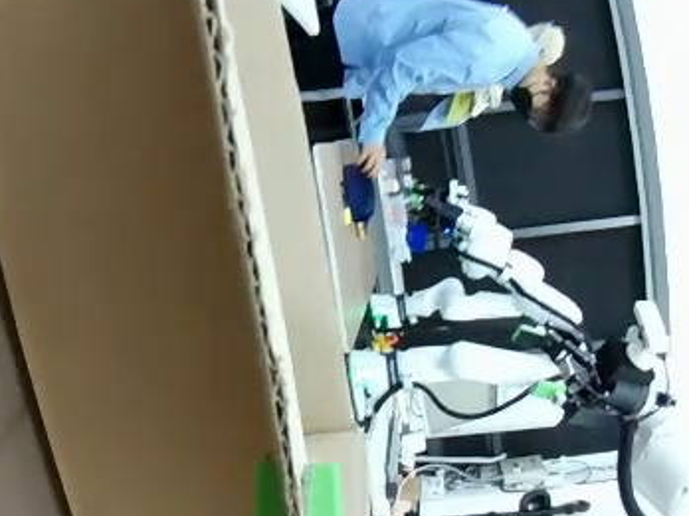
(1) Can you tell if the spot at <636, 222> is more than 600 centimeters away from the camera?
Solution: No
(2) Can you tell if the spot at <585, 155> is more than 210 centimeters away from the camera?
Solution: Yes
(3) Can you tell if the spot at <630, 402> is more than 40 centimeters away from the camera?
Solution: Yes
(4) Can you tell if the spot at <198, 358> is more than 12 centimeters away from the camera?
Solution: Yes
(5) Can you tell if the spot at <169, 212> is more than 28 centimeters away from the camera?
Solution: No
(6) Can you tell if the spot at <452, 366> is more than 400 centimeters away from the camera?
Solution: No
